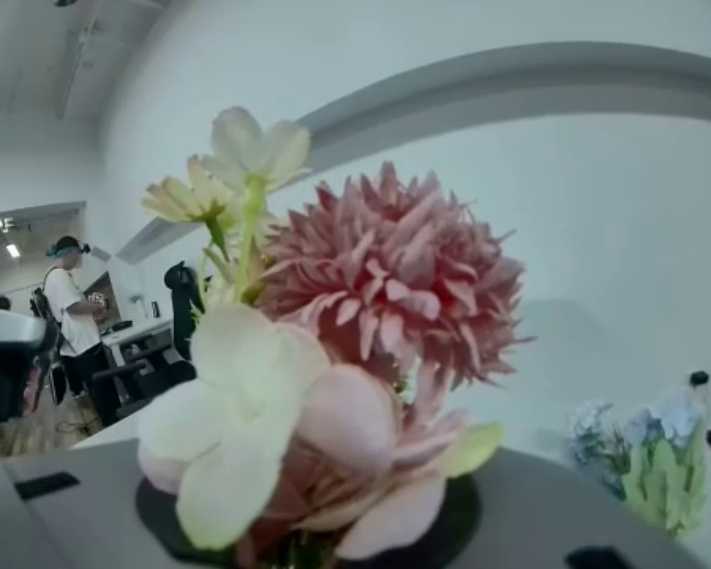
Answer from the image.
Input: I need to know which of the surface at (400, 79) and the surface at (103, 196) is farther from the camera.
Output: surface at (103, 196)
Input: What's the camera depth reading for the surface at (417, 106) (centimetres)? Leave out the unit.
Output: 70.3
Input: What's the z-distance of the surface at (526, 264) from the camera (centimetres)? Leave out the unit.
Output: 69.5
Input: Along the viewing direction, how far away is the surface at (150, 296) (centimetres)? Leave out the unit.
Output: 175.9
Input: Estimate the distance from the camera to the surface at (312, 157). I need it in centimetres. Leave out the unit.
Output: 88.5
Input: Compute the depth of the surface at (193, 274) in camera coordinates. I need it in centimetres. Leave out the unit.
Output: 136.3
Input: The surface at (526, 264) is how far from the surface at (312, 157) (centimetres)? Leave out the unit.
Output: 85.5
